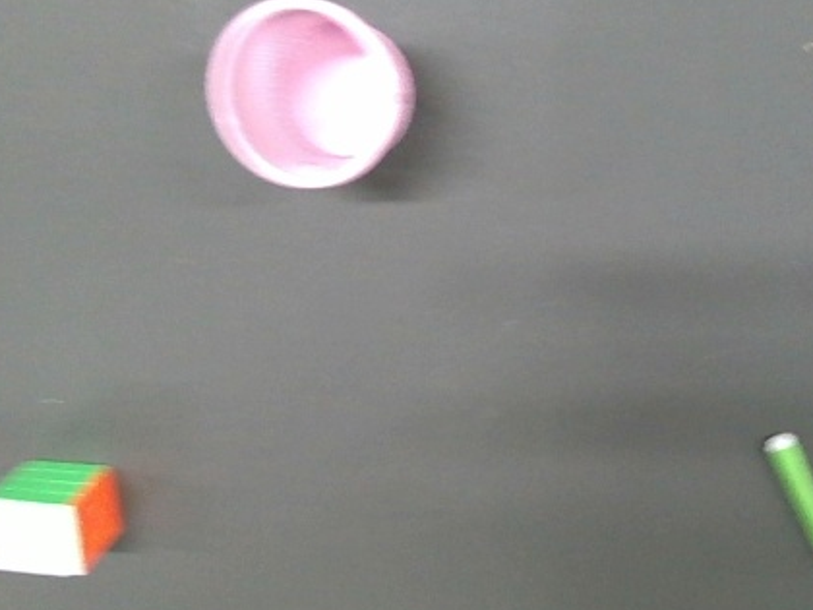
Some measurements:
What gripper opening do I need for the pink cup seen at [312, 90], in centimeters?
Something like 10 cm.

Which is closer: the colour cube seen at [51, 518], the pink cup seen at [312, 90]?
Going with the pink cup.

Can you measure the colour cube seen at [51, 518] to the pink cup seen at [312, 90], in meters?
Just about 0.34 m.

